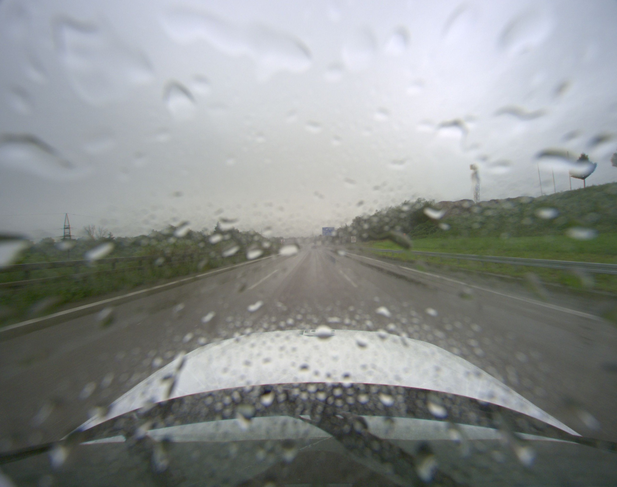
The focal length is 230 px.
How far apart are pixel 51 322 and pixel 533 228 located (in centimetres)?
4183

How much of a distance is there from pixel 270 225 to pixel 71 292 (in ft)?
190

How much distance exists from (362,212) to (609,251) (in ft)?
160

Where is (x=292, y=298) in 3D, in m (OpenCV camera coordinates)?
(-0.56, 1.57, 6.48)

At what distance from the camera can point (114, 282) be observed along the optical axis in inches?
317

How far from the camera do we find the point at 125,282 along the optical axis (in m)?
8.45

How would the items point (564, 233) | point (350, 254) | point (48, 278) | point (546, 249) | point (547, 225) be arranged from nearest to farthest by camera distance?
point (48, 278)
point (546, 249)
point (564, 233)
point (547, 225)
point (350, 254)

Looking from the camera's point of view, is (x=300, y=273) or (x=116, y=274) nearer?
(x=116, y=274)

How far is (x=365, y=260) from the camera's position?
59066 millimetres

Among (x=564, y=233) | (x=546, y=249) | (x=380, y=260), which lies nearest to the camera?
(x=546, y=249)

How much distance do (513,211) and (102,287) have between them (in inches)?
2017

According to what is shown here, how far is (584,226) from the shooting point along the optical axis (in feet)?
79.1

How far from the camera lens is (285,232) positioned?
212 ft

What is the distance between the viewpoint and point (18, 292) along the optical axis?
18.6 ft

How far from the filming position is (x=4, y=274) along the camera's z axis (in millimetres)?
6154

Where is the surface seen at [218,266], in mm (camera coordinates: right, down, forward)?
(-6850, 1773, 16751)

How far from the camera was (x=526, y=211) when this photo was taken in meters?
36.7

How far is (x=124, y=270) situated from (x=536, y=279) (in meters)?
15.6

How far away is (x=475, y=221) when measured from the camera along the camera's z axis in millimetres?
44098

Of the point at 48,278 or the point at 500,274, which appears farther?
the point at 500,274

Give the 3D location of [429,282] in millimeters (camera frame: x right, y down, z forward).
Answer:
(4287, 1486, 8510)

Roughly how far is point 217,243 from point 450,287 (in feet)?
58.8

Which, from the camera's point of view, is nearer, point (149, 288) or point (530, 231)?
point (149, 288)
